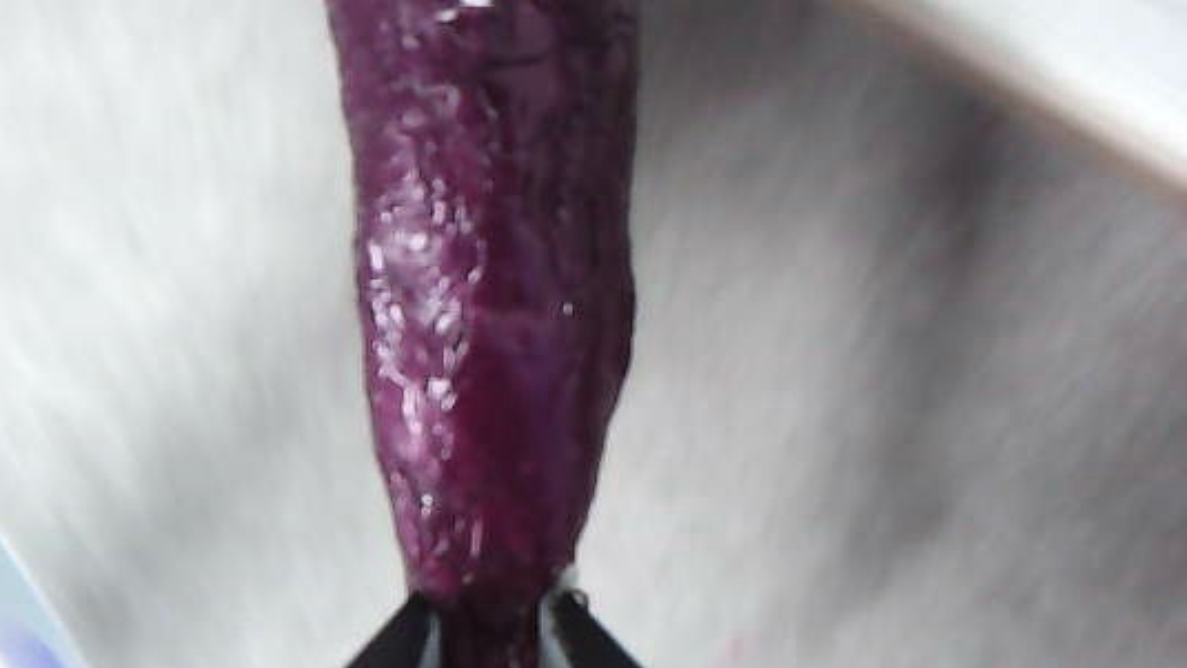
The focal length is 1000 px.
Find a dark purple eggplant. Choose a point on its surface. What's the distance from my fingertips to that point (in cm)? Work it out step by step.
Where the fingertips would meet: pixel (493, 615), depth ≈ 13.4 cm
Dark purple eggplant: pixel (480, 5), depth ≈ 10.1 cm
Ahead = object depth - fingertip depth = 10.1 - 13.4 = -3.3 cm
Right of the fingertips ≈ -0.1 cm
Down from the fingertips ≈ -6.8 cm
Total distance = sqrt(ahead^2 + right^2 + down^2) = sqrt((-3.3)^2 + (-0.1)^2 + (-6.8)^2) = 7.6 cm
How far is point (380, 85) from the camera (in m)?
0.11
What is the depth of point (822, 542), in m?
0.21
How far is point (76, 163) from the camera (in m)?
0.33
